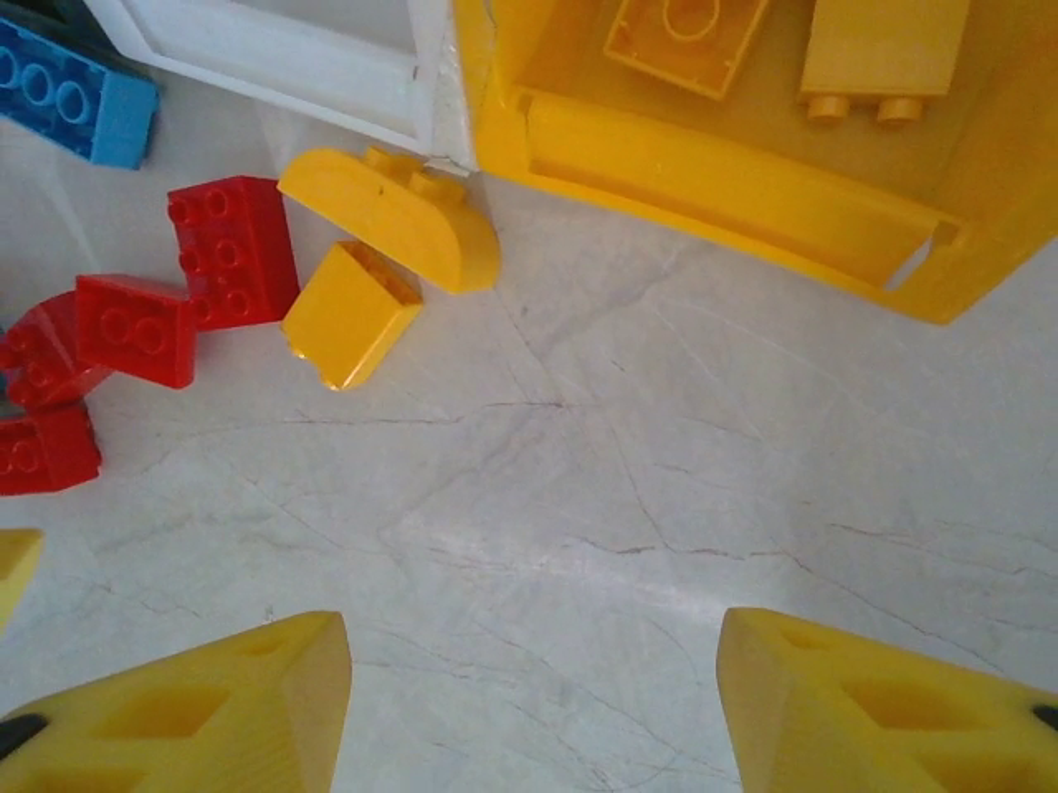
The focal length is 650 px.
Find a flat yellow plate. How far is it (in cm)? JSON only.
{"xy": [685, 35], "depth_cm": 15.3}
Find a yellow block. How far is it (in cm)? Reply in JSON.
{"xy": [885, 50], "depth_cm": 14.6}
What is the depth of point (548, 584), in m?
0.225
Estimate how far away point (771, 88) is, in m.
0.168
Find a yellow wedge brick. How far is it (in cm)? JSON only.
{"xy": [351, 311], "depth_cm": 20.8}
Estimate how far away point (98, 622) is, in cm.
30.4
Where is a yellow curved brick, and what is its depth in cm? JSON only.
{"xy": [397, 207], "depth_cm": 17.9}
